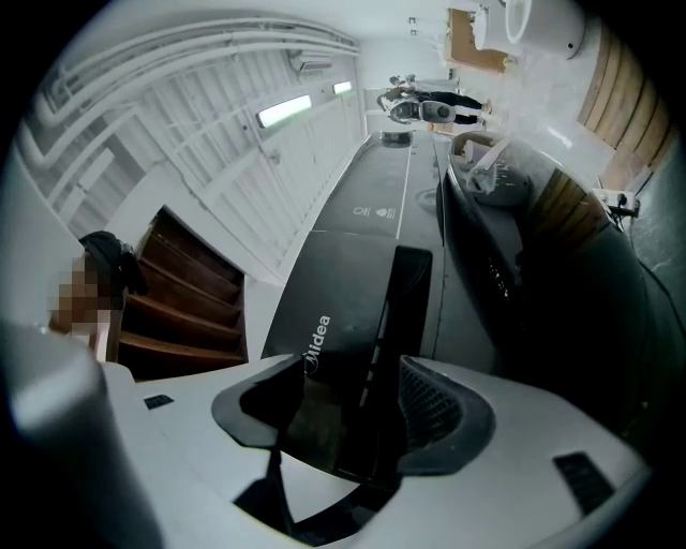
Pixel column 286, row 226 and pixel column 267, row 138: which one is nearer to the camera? pixel column 267, row 138
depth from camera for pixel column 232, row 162 roughly 5 ft
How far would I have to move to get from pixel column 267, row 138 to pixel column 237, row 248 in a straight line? roughly 5 ft
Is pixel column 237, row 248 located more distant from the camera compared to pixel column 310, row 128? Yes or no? no
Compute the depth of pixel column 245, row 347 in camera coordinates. roughly 5 ft
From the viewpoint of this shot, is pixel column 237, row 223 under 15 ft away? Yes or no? yes
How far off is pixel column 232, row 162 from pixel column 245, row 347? roughly 7 ft
